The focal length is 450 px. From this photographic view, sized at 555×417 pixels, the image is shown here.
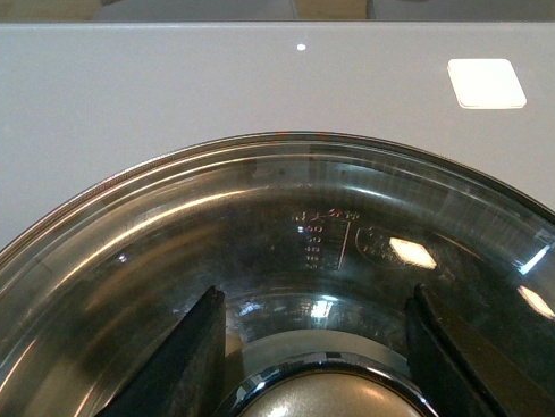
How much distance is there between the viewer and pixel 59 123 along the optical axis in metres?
0.394

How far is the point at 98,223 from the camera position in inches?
6.49

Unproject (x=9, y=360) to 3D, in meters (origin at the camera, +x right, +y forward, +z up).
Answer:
(-0.088, 0.146, -0.050)

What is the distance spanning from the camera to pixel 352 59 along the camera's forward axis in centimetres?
43.6

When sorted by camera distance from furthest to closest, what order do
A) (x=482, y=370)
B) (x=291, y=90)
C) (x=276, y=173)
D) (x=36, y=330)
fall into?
(x=291, y=90), (x=276, y=173), (x=36, y=330), (x=482, y=370)

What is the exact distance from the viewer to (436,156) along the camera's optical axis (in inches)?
7.07

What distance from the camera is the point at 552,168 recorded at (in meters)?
0.358

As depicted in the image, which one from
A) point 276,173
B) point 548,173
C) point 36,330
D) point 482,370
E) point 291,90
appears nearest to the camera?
point 482,370

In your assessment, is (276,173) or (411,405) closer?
(411,405)

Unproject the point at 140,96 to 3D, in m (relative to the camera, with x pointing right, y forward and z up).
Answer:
(-0.126, 0.412, 0.103)

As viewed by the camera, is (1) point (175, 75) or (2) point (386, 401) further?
(1) point (175, 75)

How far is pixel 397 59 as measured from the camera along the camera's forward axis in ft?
1.429

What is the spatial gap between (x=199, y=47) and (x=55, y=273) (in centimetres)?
34.8

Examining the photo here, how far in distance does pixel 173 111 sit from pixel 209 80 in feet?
0.166

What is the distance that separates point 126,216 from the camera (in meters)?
0.169

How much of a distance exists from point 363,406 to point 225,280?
0.118 meters

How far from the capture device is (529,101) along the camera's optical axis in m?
0.402

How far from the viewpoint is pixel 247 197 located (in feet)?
0.595

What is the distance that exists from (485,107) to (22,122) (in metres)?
0.409

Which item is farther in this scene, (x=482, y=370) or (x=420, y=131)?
(x=420, y=131)

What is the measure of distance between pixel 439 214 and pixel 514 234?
0.089 ft

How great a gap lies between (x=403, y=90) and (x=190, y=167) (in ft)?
0.956

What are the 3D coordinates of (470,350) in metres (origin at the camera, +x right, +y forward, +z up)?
(0.033, 0.077, -0.024)
